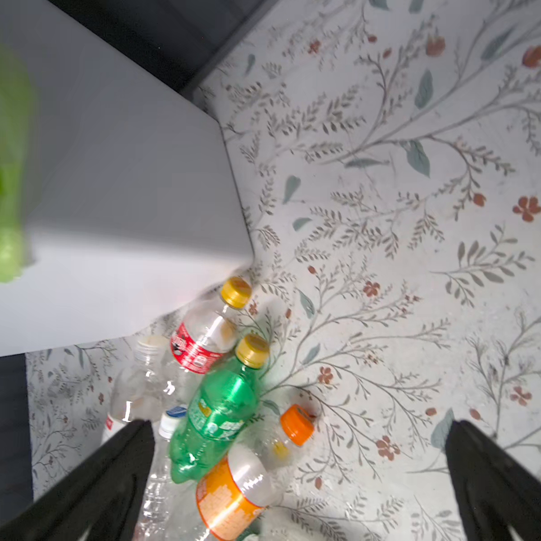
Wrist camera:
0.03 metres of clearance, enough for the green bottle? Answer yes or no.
no
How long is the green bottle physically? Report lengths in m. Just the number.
0.161
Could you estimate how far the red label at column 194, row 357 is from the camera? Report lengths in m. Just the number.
0.309
